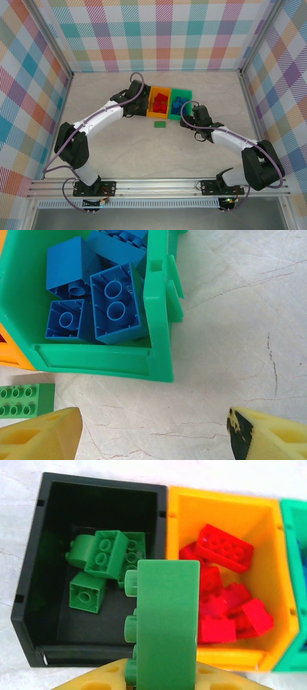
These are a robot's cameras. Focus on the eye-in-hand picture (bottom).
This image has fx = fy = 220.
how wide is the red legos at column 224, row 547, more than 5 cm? No
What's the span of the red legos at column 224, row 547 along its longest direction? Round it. About 7 cm
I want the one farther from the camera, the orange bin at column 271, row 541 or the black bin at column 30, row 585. The orange bin
